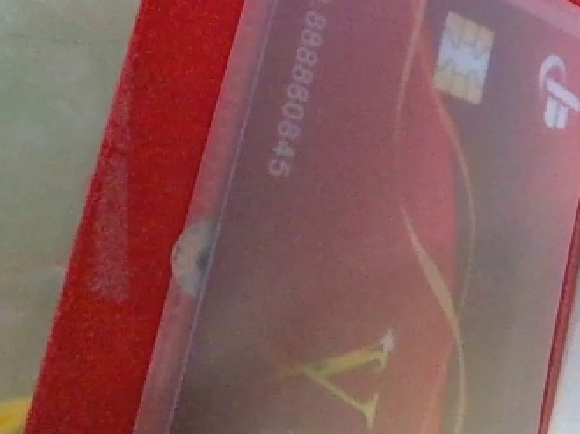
(1) What depth does the camera see point (x=491, y=294) at?
Solution: 3.7 inches
(2) Which has the lower depth value, point (x=118, y=352) or point (x=83, y=130)?
Solution: point (x=118, y=352)
(3) the camera and point (x=152, y=60) less than 6 inches apart?
Solution: yes
(4) How far back from the lens is point (x=232, y=355)?
Solution: 3.1 inches
